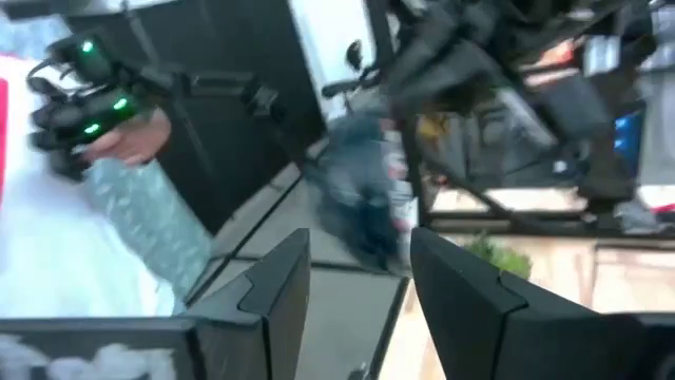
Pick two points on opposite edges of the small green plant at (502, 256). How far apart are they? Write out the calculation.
Actual size ≈ 10.9 cm
Opposite edges: (471, 241), (529, 270)
Apparent size = √((529 − 471)² + (270 − 241)²) = 65 px
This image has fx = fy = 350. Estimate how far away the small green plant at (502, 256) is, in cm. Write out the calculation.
Distance from the camera = focal length × actual size ÷ apparent size = 350 × 10.9 ÷ 65 = 58.7 cm
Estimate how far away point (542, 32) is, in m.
0.23
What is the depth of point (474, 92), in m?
0.23
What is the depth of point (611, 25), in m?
0.45
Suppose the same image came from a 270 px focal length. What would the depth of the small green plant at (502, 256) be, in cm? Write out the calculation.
Distance from the camera = focal length × actual size ÷ apparent size = 270 × 10.9 ÷ 65 = 45.3 cm
